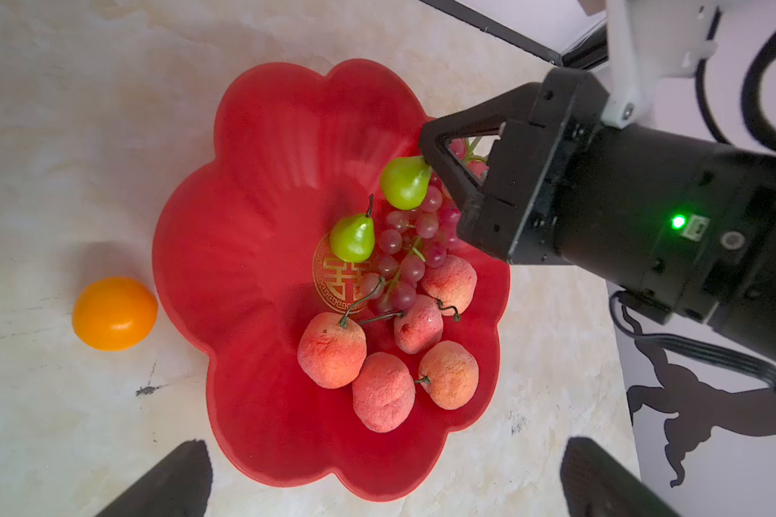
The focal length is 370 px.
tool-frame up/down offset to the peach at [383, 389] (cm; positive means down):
9
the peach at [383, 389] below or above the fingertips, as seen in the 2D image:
above
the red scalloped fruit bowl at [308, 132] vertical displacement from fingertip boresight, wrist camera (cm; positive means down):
-4
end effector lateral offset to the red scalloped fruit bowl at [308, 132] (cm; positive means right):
-5
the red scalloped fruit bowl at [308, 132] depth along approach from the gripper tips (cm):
19
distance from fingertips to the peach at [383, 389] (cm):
14
